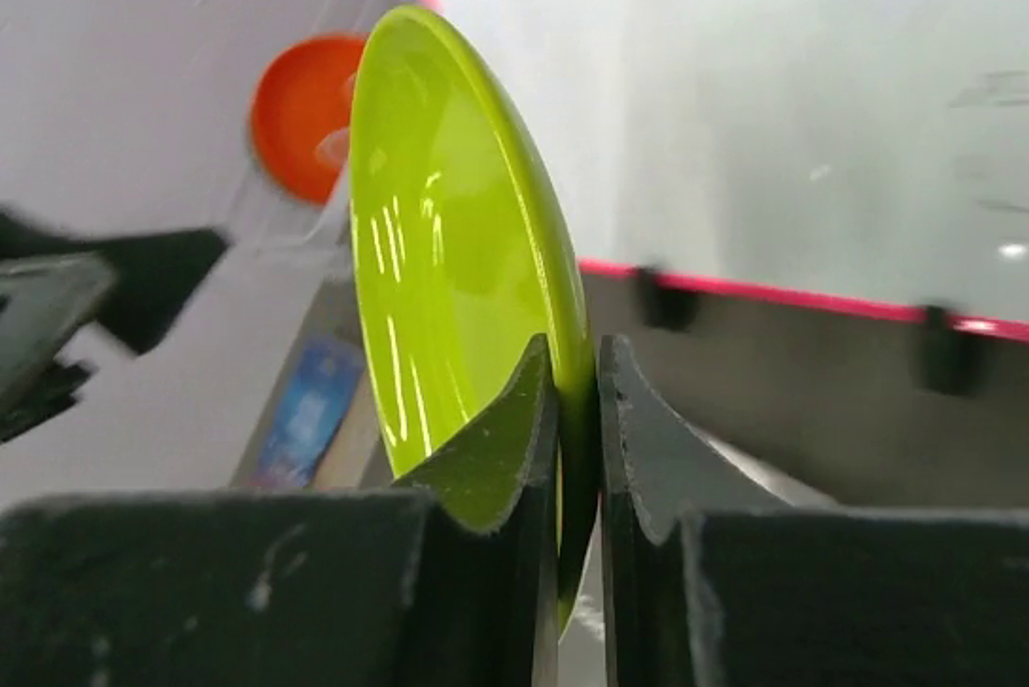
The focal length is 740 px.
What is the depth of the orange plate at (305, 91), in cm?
64.5
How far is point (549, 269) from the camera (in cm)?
11.6
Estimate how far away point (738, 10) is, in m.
0.283
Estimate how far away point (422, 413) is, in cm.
22.7
